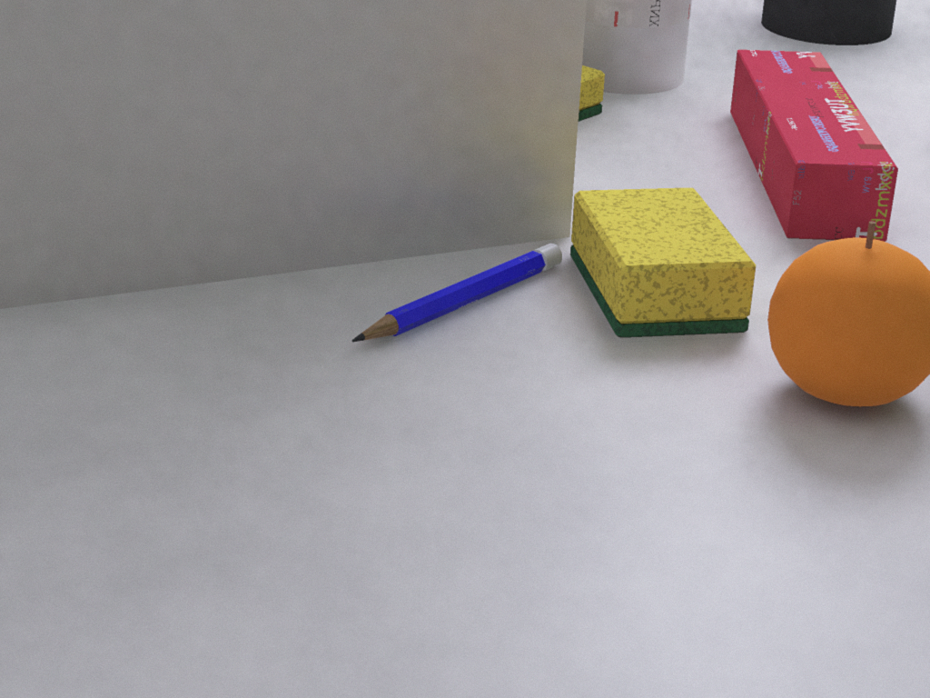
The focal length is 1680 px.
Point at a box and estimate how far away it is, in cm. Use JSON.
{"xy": [811, 146], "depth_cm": 80.5}
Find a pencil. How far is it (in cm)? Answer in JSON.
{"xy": [463, 293], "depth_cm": 71.1}
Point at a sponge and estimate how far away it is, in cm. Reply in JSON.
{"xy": [661, 263], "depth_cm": 68.6}
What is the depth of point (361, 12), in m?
0.703
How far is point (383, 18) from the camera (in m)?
0.708
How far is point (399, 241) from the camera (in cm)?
75.7
